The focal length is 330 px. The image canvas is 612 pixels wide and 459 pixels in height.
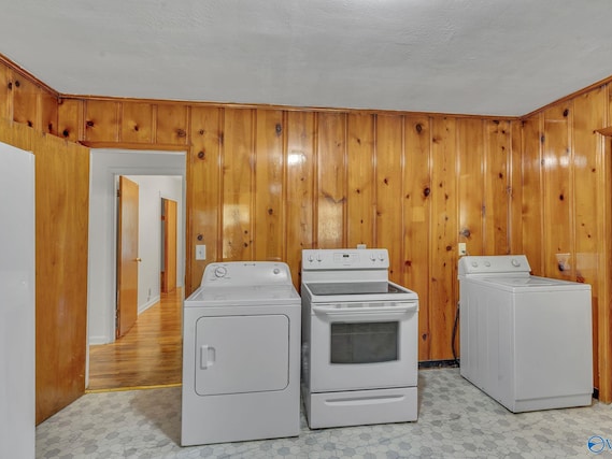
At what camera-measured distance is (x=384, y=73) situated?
2.22m

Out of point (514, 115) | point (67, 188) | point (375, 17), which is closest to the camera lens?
point (375, 17)

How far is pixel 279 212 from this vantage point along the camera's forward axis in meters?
2.83

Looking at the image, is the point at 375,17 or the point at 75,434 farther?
the point at 75,434

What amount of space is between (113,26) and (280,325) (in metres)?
1.84

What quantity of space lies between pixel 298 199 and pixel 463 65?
1.52m

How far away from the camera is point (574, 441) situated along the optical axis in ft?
6.35

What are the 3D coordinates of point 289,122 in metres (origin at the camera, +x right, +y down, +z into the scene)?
(-0.14, -0.92, 2.85)

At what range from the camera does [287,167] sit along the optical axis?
2843mm

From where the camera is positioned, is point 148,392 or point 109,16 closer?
point 109,16

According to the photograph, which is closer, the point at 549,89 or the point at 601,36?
the point at 601,36

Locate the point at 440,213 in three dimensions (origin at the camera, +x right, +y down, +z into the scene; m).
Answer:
(1.22, -0.15, 3.00)

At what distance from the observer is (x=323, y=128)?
2880 millimetres

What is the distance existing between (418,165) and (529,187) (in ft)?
3.37

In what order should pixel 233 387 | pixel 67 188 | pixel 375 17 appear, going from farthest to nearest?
1. pixel 67 188
2. pixel 233 387
3. pixel 375 17

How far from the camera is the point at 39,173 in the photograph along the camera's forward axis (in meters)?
2.08

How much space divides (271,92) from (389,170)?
120cm

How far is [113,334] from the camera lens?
3.61m

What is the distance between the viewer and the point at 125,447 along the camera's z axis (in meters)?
1.92

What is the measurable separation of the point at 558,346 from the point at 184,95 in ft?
10.7

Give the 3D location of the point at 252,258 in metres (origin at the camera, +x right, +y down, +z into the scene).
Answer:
(-0.45, 0.24, 2.78)

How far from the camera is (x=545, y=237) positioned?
2.83m

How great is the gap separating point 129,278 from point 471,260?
372 centimetres
